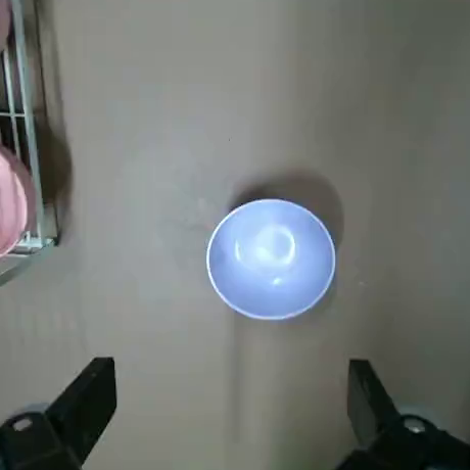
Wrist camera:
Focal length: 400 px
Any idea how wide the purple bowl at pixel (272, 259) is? It's about 13.8 cm across.
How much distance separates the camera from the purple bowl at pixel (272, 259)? It's 46.7 cm away.
